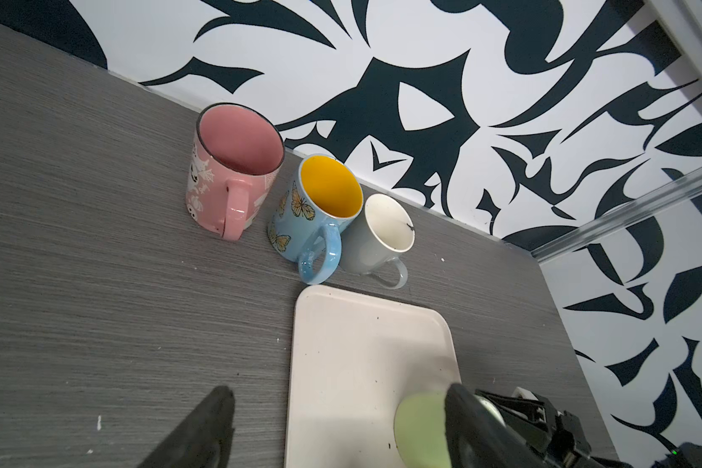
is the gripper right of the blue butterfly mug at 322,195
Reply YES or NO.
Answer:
YES
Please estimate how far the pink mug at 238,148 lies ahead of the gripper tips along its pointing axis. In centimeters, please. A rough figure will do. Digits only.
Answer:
28
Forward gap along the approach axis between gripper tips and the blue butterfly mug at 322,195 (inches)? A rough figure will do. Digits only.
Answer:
11
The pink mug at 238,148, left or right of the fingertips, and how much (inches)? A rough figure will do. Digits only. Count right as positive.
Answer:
-4
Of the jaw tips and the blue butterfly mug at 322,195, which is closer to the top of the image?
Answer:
the blue butterfly mug at 322,195
